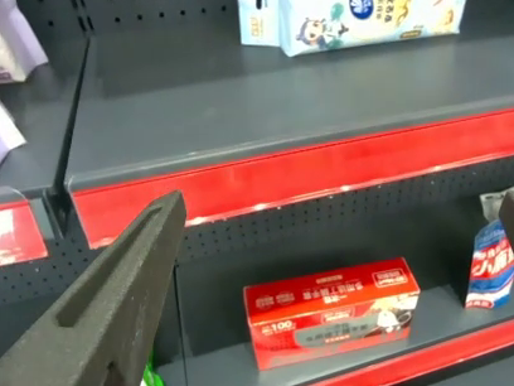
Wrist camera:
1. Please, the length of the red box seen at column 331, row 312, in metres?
I make the red box seen at column 331, row 312 about 0.239 metres.
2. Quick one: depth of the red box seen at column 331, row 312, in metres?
It's about 0.558 metres away.
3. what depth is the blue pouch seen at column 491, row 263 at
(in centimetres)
62.7 centimetres from the camera.
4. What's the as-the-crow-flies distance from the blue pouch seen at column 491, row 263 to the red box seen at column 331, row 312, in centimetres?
About 26.6 centimetres, straight-line.
